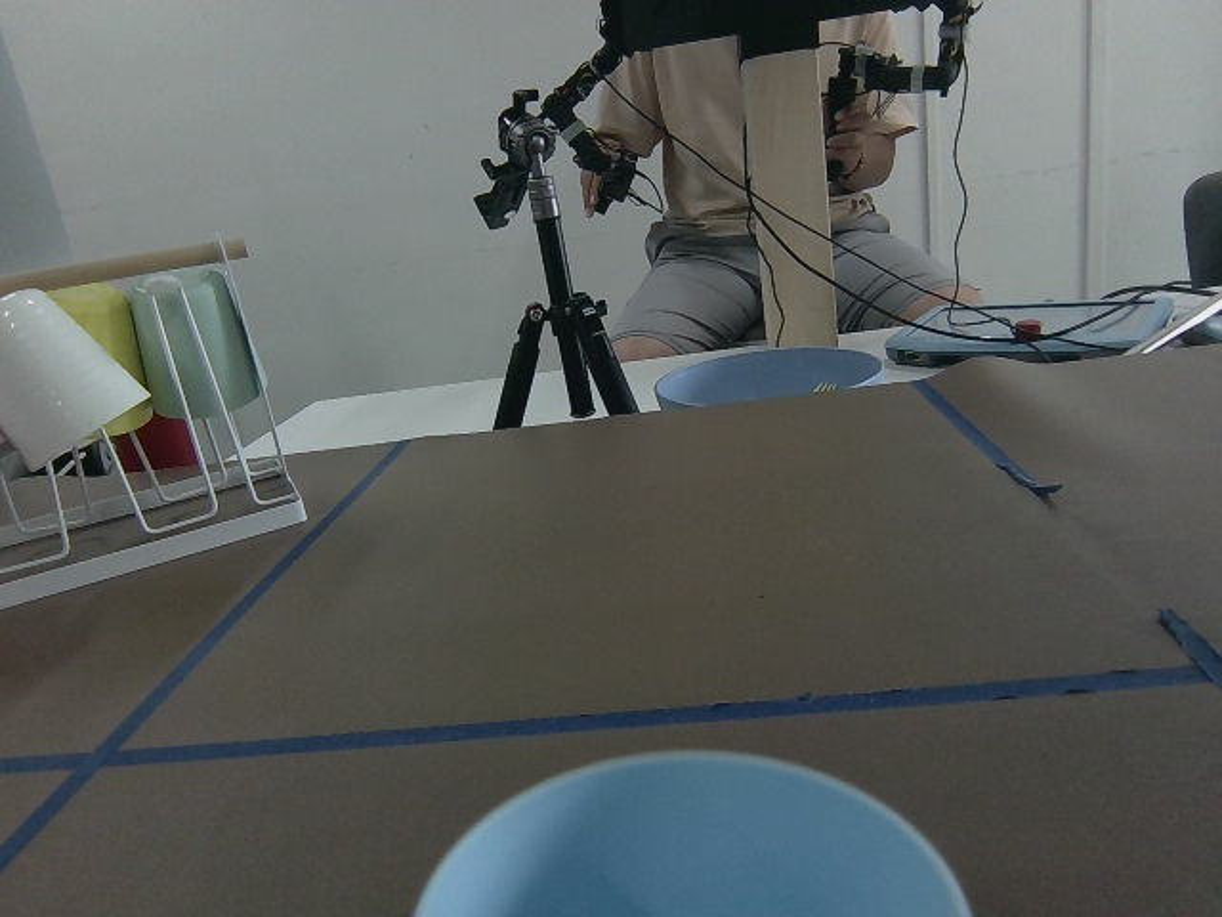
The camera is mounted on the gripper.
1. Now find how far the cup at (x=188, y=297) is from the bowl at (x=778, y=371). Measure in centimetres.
Between the bowl at (x=778, y=371) and the cup at (x=188, y=297), the distance is 52.2 centimetres.
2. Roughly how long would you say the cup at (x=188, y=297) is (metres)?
Lengthwise, the cup at (x=188, y=297) comes in at around 0.090 metres.
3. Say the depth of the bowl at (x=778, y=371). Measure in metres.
Looking through the camera, the bowl at (x=778, y=371) is about 0.854 metres away.
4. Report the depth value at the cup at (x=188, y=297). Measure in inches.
Measured from the camera, the cup at (x=188, y=297) is 21.4 inches away.
